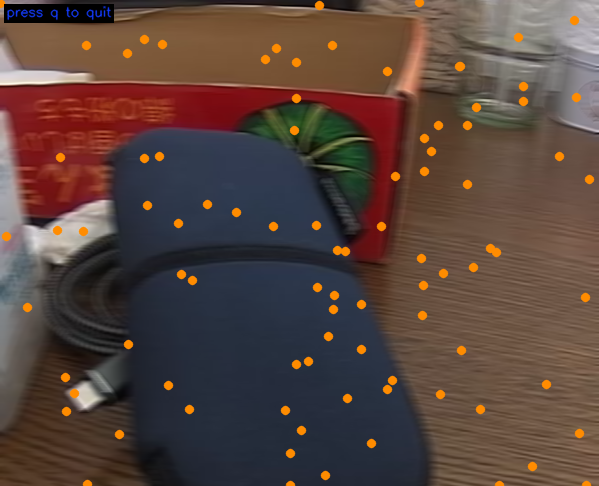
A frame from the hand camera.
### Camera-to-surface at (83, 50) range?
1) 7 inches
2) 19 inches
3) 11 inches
2) 19 inches

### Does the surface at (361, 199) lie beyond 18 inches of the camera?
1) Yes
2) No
2) No

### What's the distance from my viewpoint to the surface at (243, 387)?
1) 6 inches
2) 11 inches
1) 6 inches

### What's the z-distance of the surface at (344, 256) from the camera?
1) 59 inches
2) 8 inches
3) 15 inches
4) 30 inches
2) 8 inches

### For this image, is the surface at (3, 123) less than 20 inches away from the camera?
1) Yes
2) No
1) Yes

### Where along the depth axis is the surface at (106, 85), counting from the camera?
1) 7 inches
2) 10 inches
2) 10 inches

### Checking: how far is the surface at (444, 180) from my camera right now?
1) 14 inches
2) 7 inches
1) 14 inches

